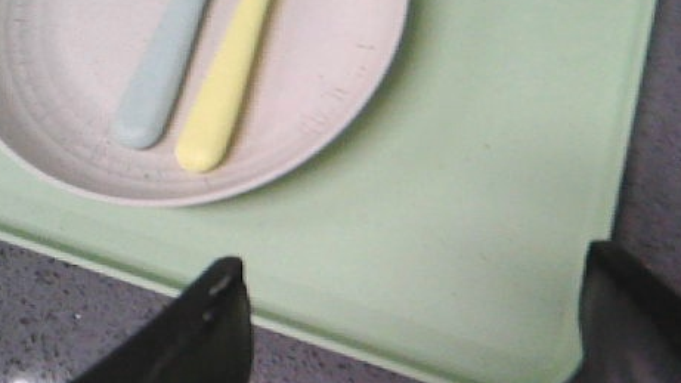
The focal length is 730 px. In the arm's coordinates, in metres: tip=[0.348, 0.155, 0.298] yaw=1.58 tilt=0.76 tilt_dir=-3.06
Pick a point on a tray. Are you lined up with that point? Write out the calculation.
Tray: at (420, 252)
Going straight down, the gripper lands at: (461, 370)
Offset right in the picture ≈ -0.015 m
Offset up in the picture ≈ 0.045 m
Picture right, in the arm's axes = (cos(yaw), sin(yaw)) = (cos(1.58), sin(1.58)) = (-0.009, 1.000)
Picture up, in the arm's axes = (-sin(yaw), cos(yaw)) = (-1.000, -0.009)
Move = offset right × picture right + offset up × picture up = -0.015 × (-0.009, 1.000) + 0.045 × (-1.000, -0.009) = (-0.045, -0.015) m
Goal = tip + move = (0.348, 0.155) + (-0.045, -0.015) = (0.303, 0.140) m
Distance to move = √((-0.045)² + (-0.015)²) = 0.047 m
Lined up (within 0.02 m)? 0.047 ≥ 0.02, so no
